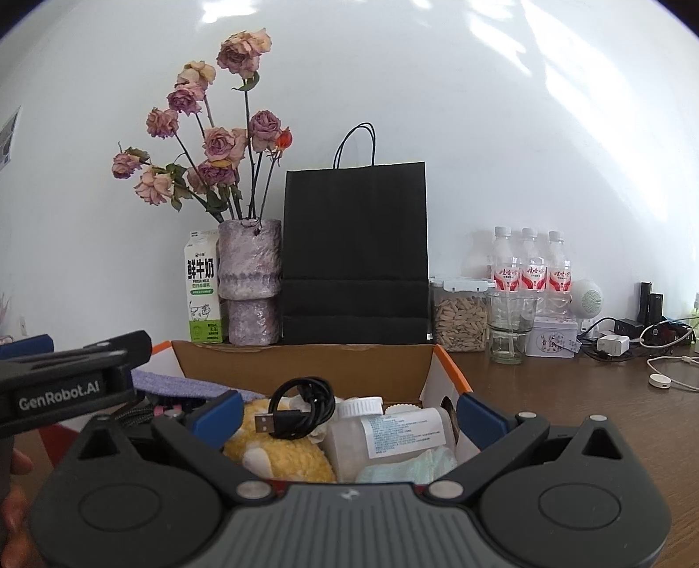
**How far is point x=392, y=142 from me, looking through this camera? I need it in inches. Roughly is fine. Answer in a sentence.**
The camera is separated from point x=392, y=142 by 24 inches.

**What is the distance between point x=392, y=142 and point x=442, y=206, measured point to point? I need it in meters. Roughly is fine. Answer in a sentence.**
Going straight from point x=392, y=142 to point x=442, y=206 covers 0.17 meters.

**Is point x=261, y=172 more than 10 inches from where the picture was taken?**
Yes

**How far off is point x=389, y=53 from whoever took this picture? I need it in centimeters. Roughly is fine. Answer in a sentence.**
From the viewpoint of this photo, point x=389, y=53 is 60 centimeters away.

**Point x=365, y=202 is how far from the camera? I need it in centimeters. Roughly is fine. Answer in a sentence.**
Looking through the camera, point x=365, y=202 is about 55 centimeters away.

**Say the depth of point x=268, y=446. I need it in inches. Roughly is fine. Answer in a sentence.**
The z-distance from the camera to point x=268, y=446 is 7 inches.

